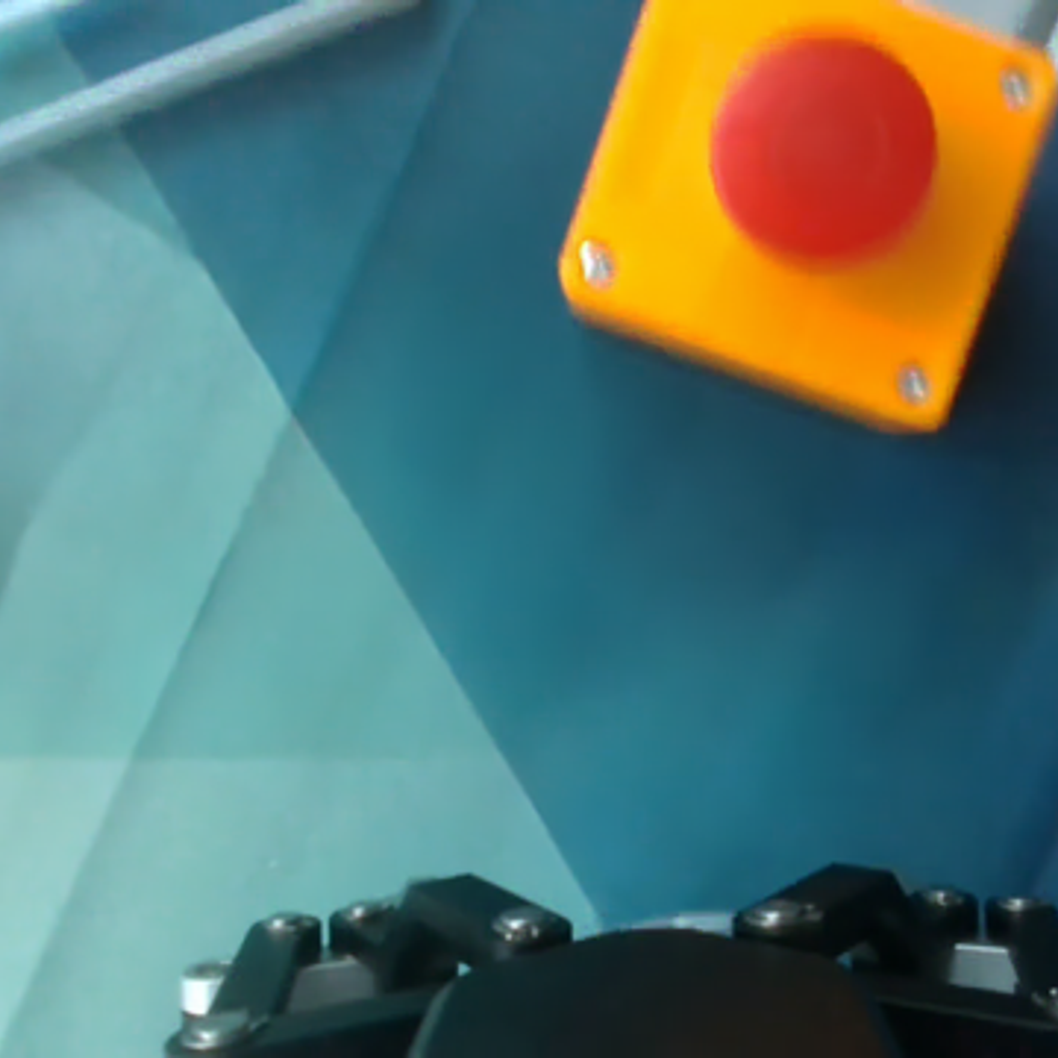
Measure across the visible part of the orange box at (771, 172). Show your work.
Real span: about 7.9 cm
Edges: (609, 115), (1003, 254)
Span in pixels = sqrt((1003 - 609)^2 + (254 - 115)^2) = 418 px
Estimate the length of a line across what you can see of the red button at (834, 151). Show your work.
Real span: about 3.8 cm
Edges: (712, 151), (936, 151)
Span in pixels = 936 - 712 = 224 px
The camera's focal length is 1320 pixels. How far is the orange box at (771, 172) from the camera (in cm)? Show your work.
Depth = focal length * real span / span in pixels = 1320 * 7.9 / 418 = 24.9 cm
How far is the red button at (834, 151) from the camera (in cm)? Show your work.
Depth = focal length * real span / span in pixels = 1320 * 3.8 / 224 = 22.4 cm
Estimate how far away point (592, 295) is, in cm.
25.1
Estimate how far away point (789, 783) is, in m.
0.318
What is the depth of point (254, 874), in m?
0.315
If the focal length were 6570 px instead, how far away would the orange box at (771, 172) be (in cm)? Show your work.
Depth = focal length * real span / span in pixels = 6570 * 7.9 / 418 = 124.2 cm
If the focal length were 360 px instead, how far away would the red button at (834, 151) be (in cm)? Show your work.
Depth = focal length * real span / span in pixels = 360 * 3.8 / 224 = 6.1 cm
